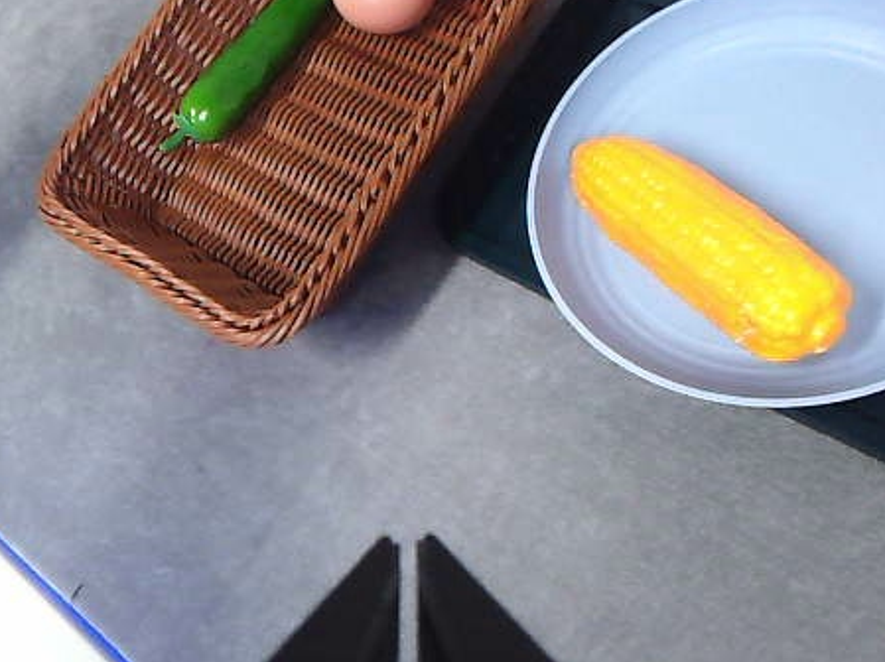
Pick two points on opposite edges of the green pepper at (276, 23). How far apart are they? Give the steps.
Actual size ≈ 2.7 cm
Opposite edges: (263, 11), (301, 45)
Apparent size = √((301 − 263)² + (45 − 11)²) = 51 px
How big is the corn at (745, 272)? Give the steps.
Actual size ≈ 13.2 cm
Opposite edges: (586, 142), (833, 344)
Apparent size = √((833 − 586)² + (344 − 142)²) = 319 px
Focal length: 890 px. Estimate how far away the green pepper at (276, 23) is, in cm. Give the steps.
Distance from the camera = focal length × actual size / apparent size = 890 × 2.7 / 51 = 47.1 cm
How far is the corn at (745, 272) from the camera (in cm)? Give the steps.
Distance from the camera = focal length × actual size / apparent size = 890 × 13.2 / 319 = 36.8 cm
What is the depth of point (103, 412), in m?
0.48
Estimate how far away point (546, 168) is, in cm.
40.2
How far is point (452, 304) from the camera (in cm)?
43.0
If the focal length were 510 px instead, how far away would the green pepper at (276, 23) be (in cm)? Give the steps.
Distance from the camera = focal length × actual size / apparent size = 510 × 2.7 / 51 = 27.0 cm
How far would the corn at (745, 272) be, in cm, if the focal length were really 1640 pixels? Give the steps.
Distance from the camera = focal length × actual size / apparent size = 1640 × 13.2 / 319 = 67.9 cm
